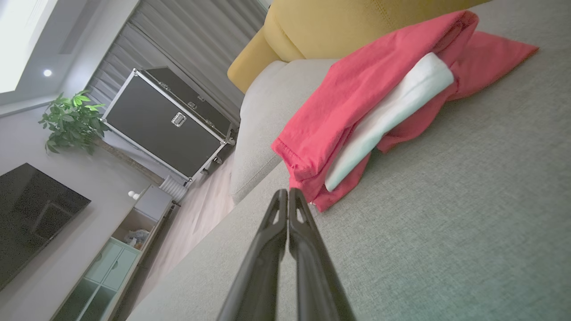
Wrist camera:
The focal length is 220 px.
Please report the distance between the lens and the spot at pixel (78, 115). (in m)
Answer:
~2.552 m
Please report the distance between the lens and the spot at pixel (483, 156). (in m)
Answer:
~0.149 m
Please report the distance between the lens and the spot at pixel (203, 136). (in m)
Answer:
~2.563 m
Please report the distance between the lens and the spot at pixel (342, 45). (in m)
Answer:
~0.673 m
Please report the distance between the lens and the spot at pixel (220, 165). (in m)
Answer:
~2.804 m
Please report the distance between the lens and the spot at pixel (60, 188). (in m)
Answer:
~2.206 m
